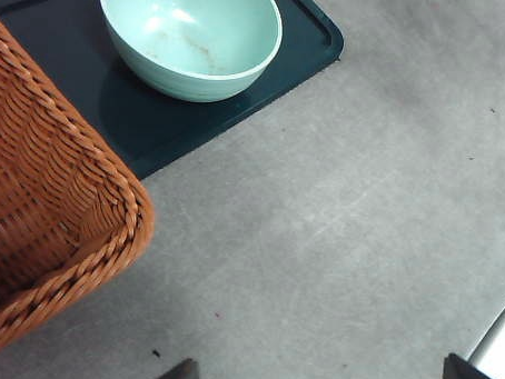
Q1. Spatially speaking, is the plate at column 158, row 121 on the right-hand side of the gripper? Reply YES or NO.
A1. NO

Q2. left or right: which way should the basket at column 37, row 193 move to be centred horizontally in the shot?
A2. Right

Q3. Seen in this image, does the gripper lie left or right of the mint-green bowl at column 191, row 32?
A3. Right

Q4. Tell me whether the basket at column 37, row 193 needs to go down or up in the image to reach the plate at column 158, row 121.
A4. Up

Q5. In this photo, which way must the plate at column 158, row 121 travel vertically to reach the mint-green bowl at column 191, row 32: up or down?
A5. Up

